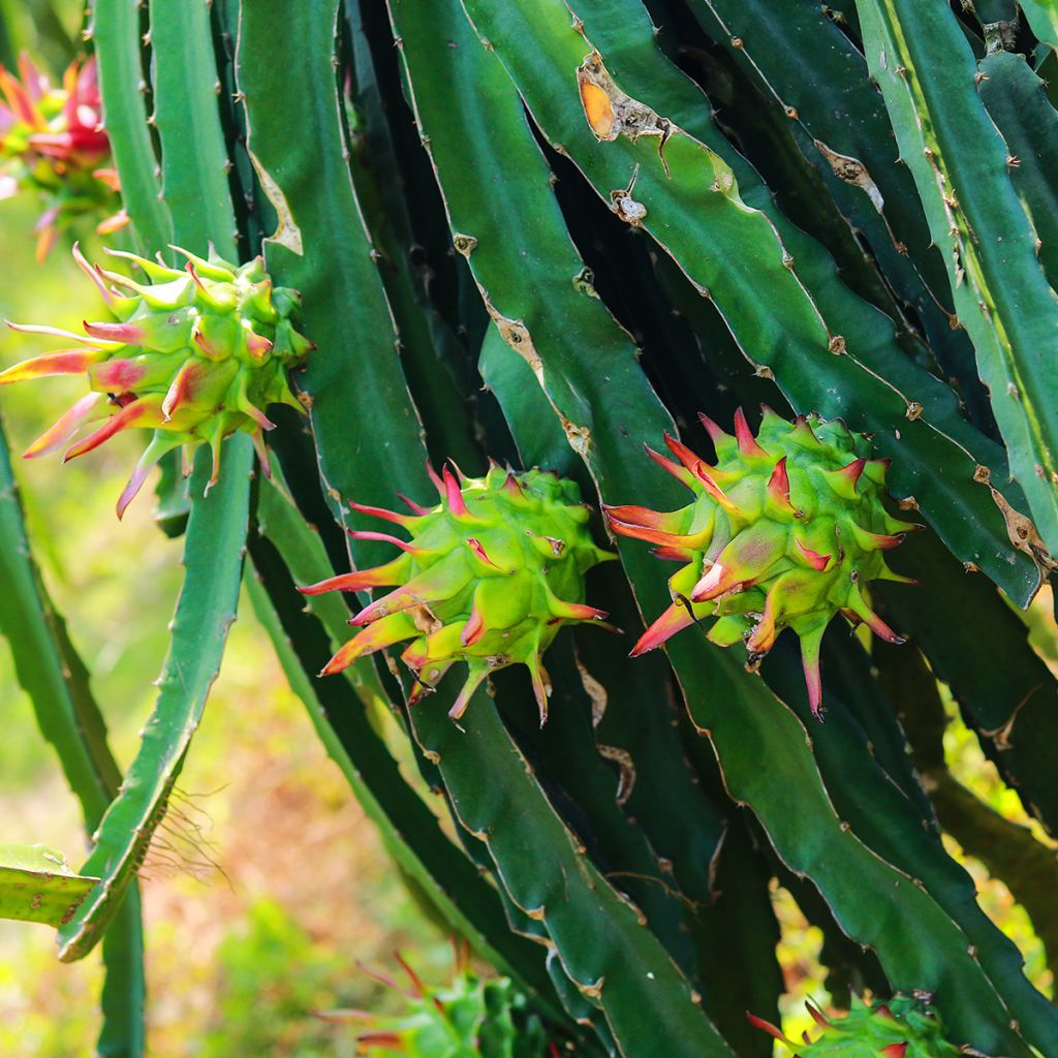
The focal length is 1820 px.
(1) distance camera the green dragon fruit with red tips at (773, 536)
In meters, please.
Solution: 0.788 meters
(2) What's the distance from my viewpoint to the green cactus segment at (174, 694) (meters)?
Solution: 0.943 meters
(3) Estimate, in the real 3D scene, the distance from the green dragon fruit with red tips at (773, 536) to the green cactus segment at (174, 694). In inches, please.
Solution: 13.3 inches
